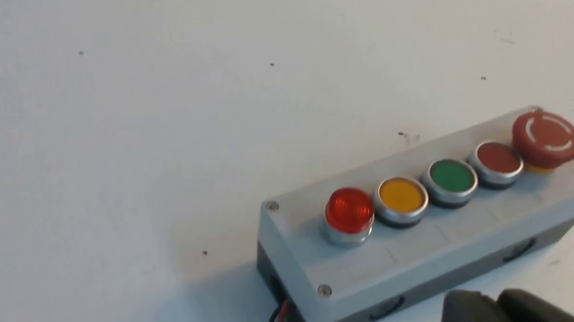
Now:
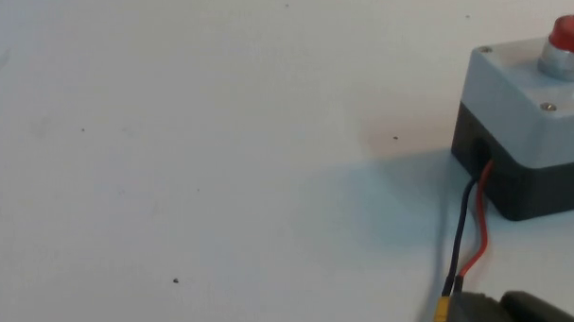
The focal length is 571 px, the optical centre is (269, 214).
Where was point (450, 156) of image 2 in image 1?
[255, 271]
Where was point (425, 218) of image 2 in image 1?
out of view
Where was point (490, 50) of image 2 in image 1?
[277, 207]
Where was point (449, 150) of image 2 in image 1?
[255, 264]
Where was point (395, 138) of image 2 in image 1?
[205, 253]
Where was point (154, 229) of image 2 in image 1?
out of view
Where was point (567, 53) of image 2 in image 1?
[341, 230]
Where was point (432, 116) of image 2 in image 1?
[239, 215]
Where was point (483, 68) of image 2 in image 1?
[270, 229]
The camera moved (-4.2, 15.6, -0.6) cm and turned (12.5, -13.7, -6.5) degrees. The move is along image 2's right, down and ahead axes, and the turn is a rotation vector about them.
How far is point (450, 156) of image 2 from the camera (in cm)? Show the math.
In image 1: (255, 271)
Lens distortion: small
Without the rotation = (255, 271) rotated by (-12.5, 13.7, 6.5) degrees = (382, 411)
Disparity in y = 411 - 156 = 255 px
Pixels from centre = 411 - 214 = 197 px
Depth = (focal length * move down - pixels from centre * move ahead) / disparity = (571 * 15.6 - 197 * (-0.6)) / 255 = (8907.6 - (-118.2)) / 255 = 9025.8 / 255 = 35.4 cm
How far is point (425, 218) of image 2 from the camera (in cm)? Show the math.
In image 1: out of view, so can't triangulate
Depth: about 31.6 cm
